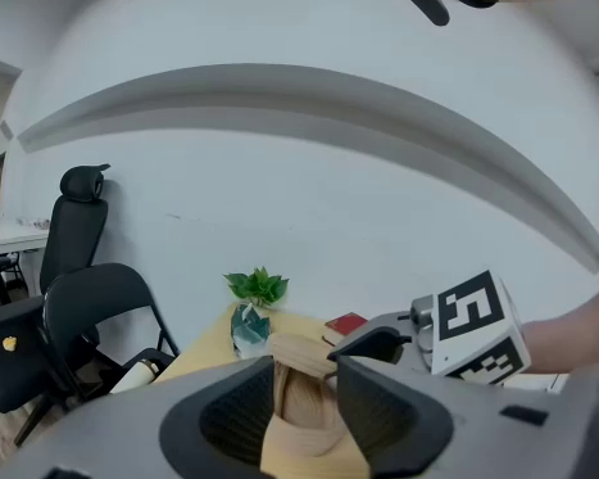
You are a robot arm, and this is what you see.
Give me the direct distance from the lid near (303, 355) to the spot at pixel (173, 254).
around 27.6 in
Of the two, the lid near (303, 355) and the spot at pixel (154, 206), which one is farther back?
the spot at pixel (154, 206)
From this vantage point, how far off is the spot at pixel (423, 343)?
around 5.4 in
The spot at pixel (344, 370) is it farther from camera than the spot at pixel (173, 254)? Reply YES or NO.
NO
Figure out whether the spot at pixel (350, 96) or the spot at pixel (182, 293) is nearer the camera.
the spot at pixel (350, 96)
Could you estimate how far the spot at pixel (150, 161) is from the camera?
around 27.0 in
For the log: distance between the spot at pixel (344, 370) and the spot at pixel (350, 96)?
around 28.0 in
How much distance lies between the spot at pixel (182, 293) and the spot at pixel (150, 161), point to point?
around 22.2 in
